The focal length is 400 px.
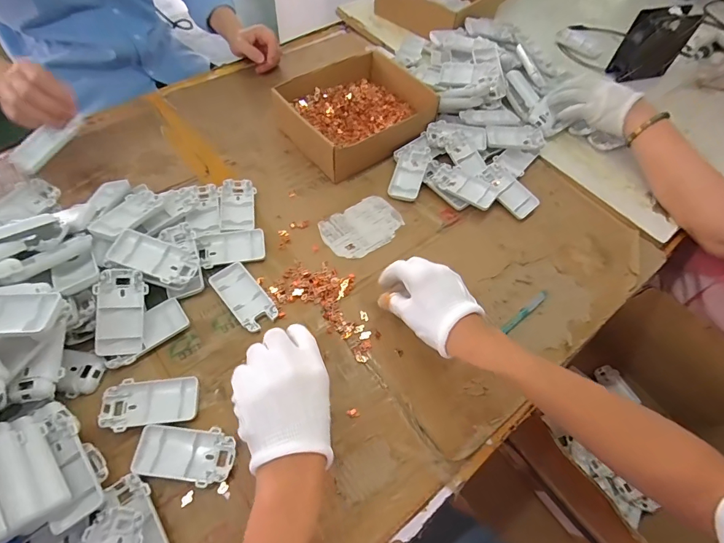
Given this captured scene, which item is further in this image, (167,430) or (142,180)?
(142,180)

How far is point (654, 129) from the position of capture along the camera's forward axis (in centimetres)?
58.4

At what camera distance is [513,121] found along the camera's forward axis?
2.162 feet

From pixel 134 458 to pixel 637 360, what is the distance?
2.829 ft

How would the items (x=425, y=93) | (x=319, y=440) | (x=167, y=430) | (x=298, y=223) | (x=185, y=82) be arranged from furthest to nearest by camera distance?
(x=185, y=82) → (x=425, y=93) → (x=298, y=223) → (x=167, y=430) → (x=319, y=440)

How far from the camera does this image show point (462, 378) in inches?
18.25

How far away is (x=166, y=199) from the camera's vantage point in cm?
53.8

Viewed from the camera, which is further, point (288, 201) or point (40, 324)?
point (288, 201)

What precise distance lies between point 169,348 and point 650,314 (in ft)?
2.481

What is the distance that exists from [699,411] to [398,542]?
69.8 cm

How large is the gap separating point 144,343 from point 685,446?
0.536 metres

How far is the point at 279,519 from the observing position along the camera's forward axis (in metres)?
0.299

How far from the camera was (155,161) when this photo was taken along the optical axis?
2.030 ft

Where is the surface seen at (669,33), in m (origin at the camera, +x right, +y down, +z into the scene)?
(0.537, -0.416, 0.702)

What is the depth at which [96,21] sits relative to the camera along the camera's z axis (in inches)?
31.31

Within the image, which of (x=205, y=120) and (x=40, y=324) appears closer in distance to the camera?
(x=40, y=324)

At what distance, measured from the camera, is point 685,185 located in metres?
0.568

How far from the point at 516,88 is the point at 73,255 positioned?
712 millimetres

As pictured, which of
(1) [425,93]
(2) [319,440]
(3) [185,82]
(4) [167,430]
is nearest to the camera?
(2) [319,440]

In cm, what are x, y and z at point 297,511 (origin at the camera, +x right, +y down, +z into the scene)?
(-4.9, 18.3, 30.5)

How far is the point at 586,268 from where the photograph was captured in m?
0.555

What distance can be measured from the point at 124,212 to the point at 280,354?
1.038ft

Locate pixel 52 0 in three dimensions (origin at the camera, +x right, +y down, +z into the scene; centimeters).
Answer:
(-57.2, -49.9, 74.1)
